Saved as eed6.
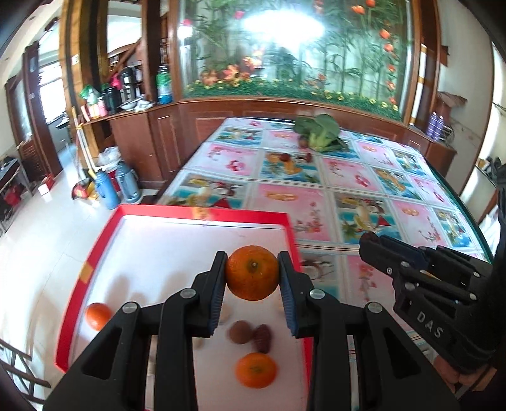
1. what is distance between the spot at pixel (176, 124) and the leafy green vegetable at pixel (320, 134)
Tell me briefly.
Estimated: 1.210 m.
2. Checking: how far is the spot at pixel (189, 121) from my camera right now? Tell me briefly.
Close to 1.311 m.
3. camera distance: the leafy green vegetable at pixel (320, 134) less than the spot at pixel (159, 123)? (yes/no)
Yes.
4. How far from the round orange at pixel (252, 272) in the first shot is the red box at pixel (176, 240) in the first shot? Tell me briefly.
approx 0.180 m
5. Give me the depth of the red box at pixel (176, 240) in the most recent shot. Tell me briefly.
Approximately 0.246 m.
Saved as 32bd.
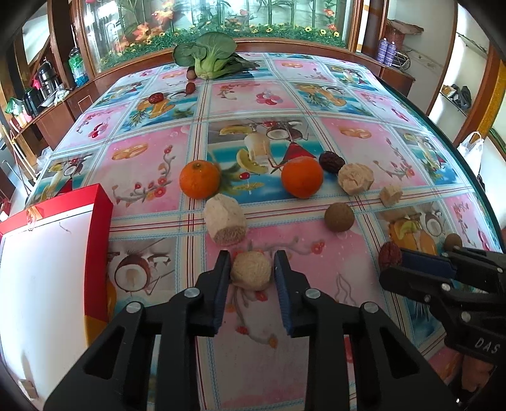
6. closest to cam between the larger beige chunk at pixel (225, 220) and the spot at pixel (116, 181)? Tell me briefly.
The larger beige chunk at pixel (225, 220) is nearer.
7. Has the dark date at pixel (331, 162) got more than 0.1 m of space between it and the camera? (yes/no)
Yes.
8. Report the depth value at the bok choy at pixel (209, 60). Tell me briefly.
It's about 0.279 m away.
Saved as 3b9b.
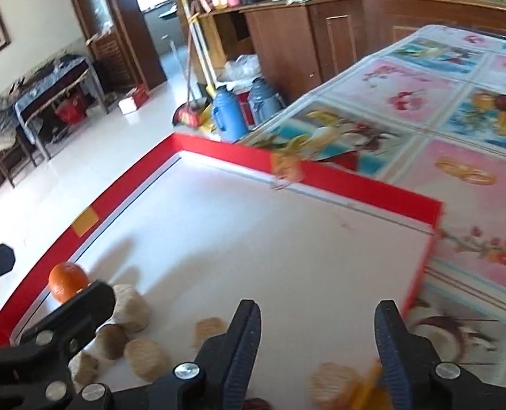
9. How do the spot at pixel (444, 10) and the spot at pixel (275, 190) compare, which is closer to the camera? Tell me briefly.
The nearer one is the spot at pixel (275, 190).
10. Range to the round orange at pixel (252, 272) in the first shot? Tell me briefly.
Roughly 0.098 m from the viewpoint.
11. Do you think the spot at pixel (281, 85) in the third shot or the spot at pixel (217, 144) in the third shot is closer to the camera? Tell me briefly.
It's the spot at pixel (217, 144) in the third shot.
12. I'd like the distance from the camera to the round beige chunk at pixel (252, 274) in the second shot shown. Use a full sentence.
The round beige chunk at pixel (252, 274) in the second shot shown sits about 0.108 m away.
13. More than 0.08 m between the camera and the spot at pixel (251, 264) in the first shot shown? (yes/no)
Yes.
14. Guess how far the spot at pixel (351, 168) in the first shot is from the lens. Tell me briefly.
It's 0.434 m away.
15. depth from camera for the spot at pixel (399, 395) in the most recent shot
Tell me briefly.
Estimated at 0.068 m.
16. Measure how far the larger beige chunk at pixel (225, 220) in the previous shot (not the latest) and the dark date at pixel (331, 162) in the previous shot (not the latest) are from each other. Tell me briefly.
Approximately 0.111 m.
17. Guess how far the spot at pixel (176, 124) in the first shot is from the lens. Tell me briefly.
Around 1.308 m.
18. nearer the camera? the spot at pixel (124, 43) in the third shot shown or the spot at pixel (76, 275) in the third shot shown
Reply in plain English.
The spot at pixel (76, 275) in the third shot shown, it seems.
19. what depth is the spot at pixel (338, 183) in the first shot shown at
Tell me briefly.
Close to 0.380 m.
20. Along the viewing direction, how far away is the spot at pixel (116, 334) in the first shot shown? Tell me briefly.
It's about 0.048 m away.
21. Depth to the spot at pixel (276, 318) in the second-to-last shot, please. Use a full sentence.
The camera is 0.104 m from the spot at pixel (276, 318) in the second-to-last shot.
